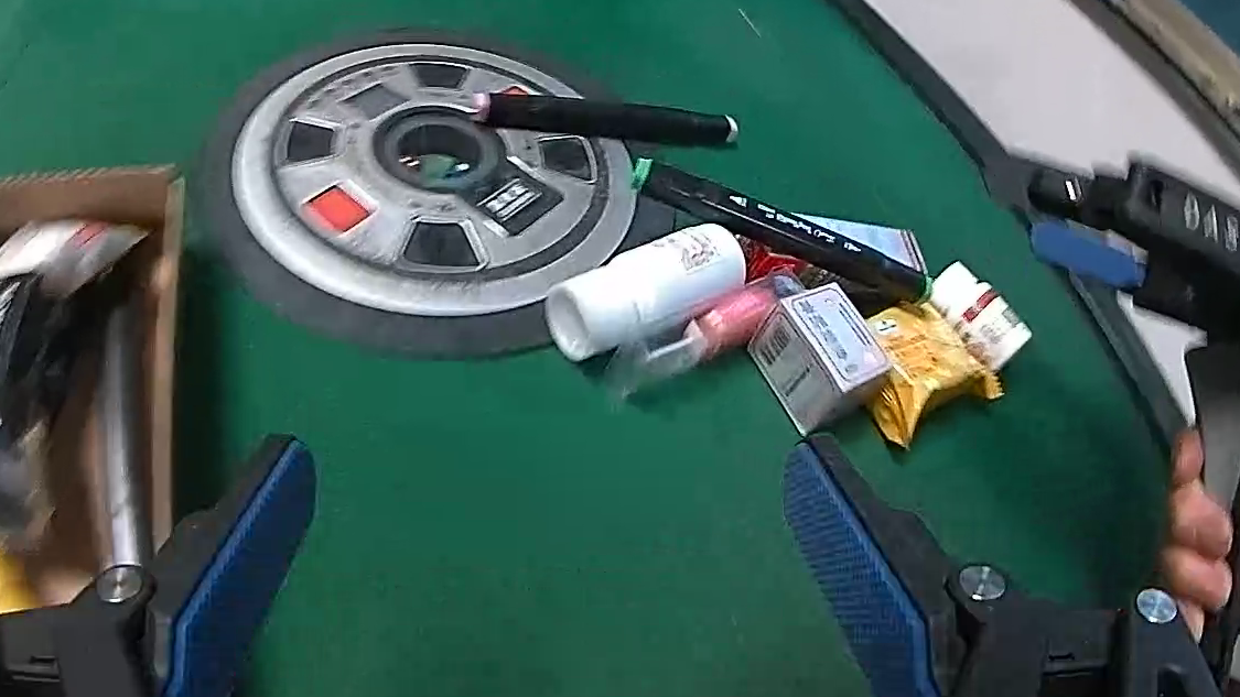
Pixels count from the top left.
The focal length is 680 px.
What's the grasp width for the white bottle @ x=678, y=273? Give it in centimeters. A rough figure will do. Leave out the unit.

3

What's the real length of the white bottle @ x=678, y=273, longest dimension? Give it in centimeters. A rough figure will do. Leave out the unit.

8

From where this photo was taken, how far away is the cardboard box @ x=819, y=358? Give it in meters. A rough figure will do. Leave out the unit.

0.23

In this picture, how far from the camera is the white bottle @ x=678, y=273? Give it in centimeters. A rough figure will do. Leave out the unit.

25

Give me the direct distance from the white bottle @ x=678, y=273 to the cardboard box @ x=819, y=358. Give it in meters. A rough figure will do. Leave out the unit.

0.06

